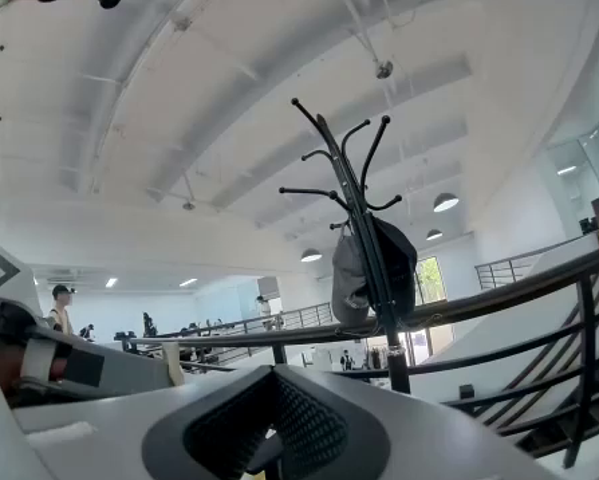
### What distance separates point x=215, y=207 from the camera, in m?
3.98

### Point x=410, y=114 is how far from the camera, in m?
2.90

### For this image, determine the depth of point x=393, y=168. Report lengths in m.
3.92

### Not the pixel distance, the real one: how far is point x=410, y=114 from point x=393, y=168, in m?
1.17

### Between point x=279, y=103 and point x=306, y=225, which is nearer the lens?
point x=279, y=103

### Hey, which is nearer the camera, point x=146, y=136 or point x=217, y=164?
point x=146, y=136

